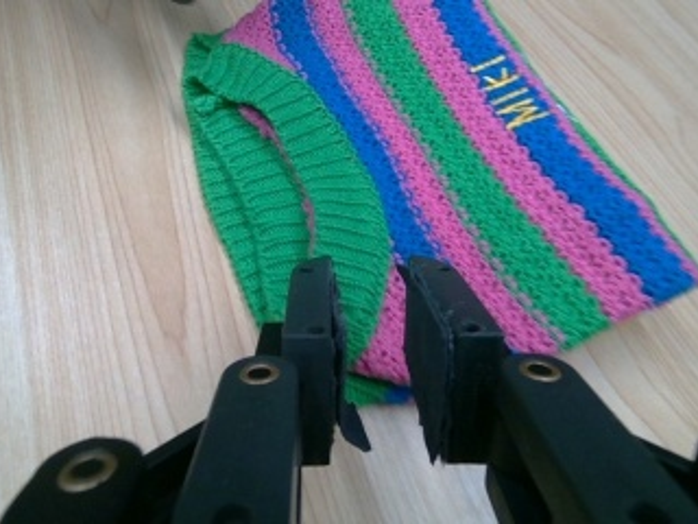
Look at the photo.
Query: Relative to the camera, is the spot at pixel (653, 88) nearer than the garment located at (480, 164)?
Result: Nope.
Query: I need the actual distance from the green collar located at (284, 186) to the garment located at (480, 164), not the on-screen one. (Unit: cm)
Result: 6.5 cm.
Query: Say how far the spot at pixel (203, 363) is from the spot at pixel (81, 212). (Unit: cm)
Result: 6.5 cm.
Query: Depth to the green collar located at (284, 186), please. (Unit: cm)
Result: 15.7 cm.
